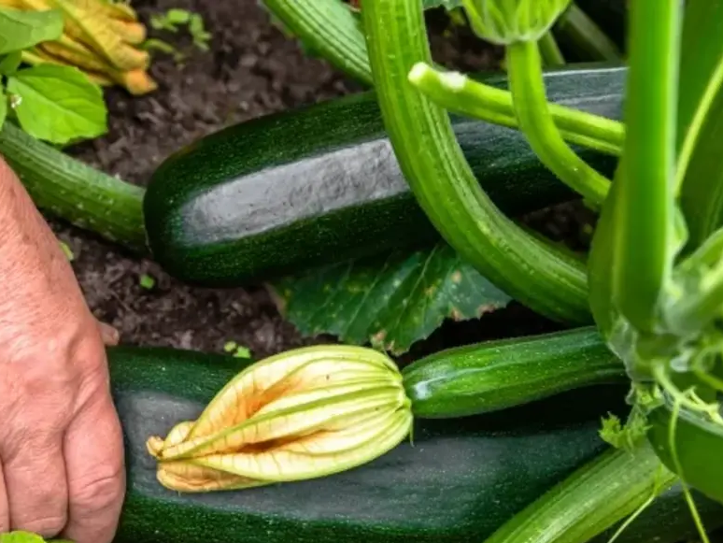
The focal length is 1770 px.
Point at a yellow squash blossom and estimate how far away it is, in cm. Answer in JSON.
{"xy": [289, 421], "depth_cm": 61.0}
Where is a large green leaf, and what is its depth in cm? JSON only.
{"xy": [388, 296], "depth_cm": 73.4}
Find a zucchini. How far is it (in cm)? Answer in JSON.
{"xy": [350, 182], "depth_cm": 69.0}
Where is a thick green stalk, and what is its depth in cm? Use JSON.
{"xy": [546, 535], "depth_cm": 61.1}
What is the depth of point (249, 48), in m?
0.825
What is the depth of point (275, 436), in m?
0.613
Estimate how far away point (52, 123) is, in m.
0.707
